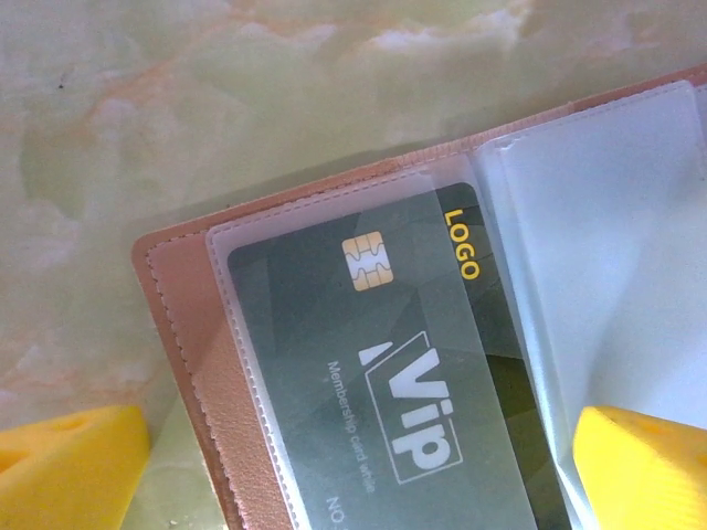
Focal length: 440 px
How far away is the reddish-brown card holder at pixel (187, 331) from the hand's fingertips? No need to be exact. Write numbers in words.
four centimetres
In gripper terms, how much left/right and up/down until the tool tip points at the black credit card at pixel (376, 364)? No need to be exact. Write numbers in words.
zero centimetres right; one centimetre up
